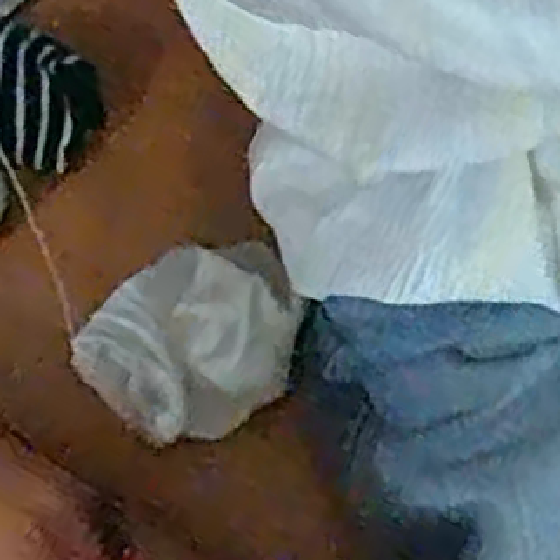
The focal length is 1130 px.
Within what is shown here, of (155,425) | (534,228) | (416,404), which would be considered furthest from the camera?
(155,425)

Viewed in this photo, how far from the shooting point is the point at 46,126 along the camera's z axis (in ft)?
2.00

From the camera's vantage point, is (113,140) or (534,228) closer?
(534,228)

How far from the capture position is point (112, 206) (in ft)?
2.17

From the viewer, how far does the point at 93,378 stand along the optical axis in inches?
21.47

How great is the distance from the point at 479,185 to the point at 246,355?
0.549 feet

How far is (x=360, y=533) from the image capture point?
1.490ft

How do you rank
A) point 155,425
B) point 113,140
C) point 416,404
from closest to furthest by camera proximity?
point 416,404
point 155,425
point 113,140

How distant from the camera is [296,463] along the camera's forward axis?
51.0 cm

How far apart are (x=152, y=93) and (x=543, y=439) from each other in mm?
338

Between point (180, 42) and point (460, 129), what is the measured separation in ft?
1.01

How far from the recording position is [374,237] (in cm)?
43.7

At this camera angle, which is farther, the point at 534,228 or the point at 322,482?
the point at 322,482

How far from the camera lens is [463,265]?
0.41 metres

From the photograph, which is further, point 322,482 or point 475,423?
point 322,482

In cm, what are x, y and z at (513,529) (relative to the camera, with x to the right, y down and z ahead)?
(8.5, 9.0, 41.7)

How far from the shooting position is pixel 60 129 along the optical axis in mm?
615

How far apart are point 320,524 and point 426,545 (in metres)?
0.06

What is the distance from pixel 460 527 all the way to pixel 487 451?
30 millimetres

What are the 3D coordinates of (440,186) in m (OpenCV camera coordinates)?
(0.060, -0.034, 0.415)

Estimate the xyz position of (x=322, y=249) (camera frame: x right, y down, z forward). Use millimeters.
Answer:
(17, -12, 453)

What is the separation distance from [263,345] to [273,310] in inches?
0.67

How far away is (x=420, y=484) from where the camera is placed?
1.458ft
